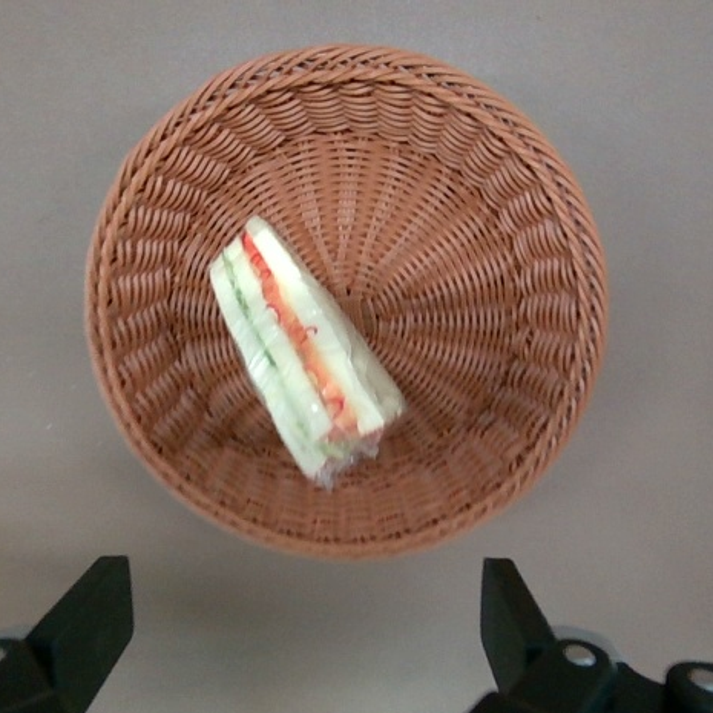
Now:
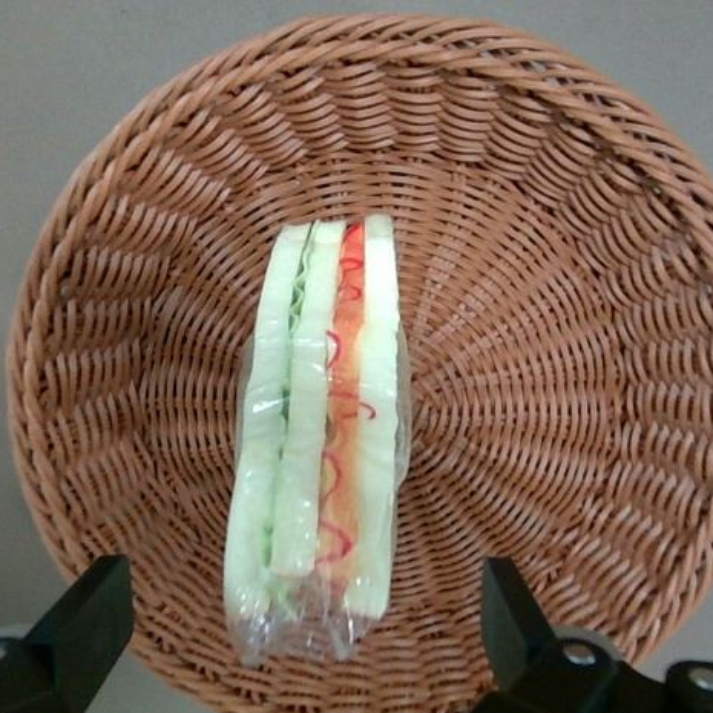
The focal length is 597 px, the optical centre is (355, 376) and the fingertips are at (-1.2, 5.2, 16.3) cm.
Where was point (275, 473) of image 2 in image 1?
[286, 396]
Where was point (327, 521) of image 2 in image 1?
[326, 399]
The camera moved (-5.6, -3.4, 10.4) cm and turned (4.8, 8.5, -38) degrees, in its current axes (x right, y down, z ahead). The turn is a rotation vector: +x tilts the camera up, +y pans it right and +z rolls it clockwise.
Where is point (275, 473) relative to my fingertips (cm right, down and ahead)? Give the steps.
In image 1: (286, 396)
Lens distortion: small
Without the rotation = (286, 396) rotated by (-4.8, -8.5, 38) degrees = (186, 367)
Disparity in y = 367 - 473 = -106 px
Pixels from centre = 367 - 376 = -9 px
Depth = (focal length · move down - pixels from centre · move ahead) / disparity = (597 · (-3.4) - (-9) · 10.4) / (-106) = (-2029.8 - (-93.6)) / (-106) = -1936.2 / (-106) = 18.3 cm
Right of the camera = (x - centre x) · depth / focal length = (275 - 355) · 18.3 / 597 = -2.5 cm
Down from the camera = (y - centre y) · depth / focal length = (473 - 376) · 18.3 / 597 = 3.0 cm
Offset = (right, down, depth) - fingertips = (-2.5, 3.0, 18.3) - (-1.2, 5.2, 16.3) = (-1.3, -2.2, 2.0) cm
Would closing now pinch that exact spot? no
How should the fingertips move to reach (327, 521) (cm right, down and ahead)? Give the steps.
In image 1: (326, 399)
Lens distortion: small
Without the rotation = (326, 399) rotated by (-4.8, -8.5, 38) degrees = (217, 395)
Disparity in y = 395 - 521 = -126 px
Pixels from centre = 395 - 376 = 19 px
Depth = (focal length · move down - pixels from centre · move ahead) / disparity = (597 · (-3.4) - 19 · 10.4) / (-126) = (-2029.8 - 197.6) / (-126) = -2227.4 / (-126) = 17.7 cm
Right of the camera = (x - centre x) · depth / focal length = (327 - 355) · 17.7 / 597 = -0.8 cm
Down from the camera = (y - centre y) · depth / focal length = (521 - 376) · 17.7 / 597 = 4.3 cm
Offset = (right, down, depth) - fingertips = (-0.8, 4.3, 17.7) - (-1.2, 5.2, 16.3) = (0.4, -0.9, 1.4) cm
Would closing now pinch that exact spot? maybe
